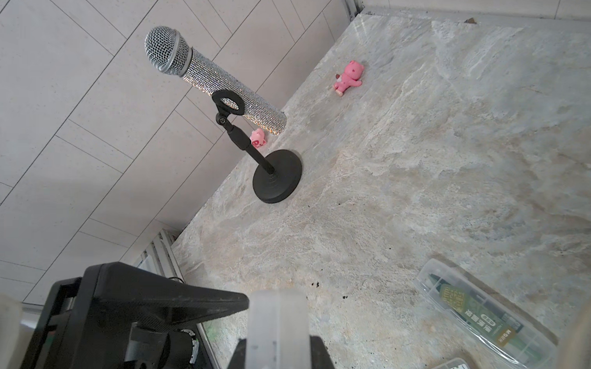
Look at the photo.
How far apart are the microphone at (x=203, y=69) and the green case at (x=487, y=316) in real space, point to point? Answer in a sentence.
Between the microphone at (x=203, y=69) and the green case at (x=487, y=316), the distance is 447 mm.
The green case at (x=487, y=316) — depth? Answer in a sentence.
From the lens, the green case at (x=487, y=316) is about 300 mm away.
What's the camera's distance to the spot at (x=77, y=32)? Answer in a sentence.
In camera coordinates, the spot at (x=77, y=32) has a depth of 435 mm.
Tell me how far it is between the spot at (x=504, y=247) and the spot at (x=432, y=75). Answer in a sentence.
The Euclidean distance from the spot at (x=504, y=247) to the spot at (x=432, y=75) measures 300 mm.
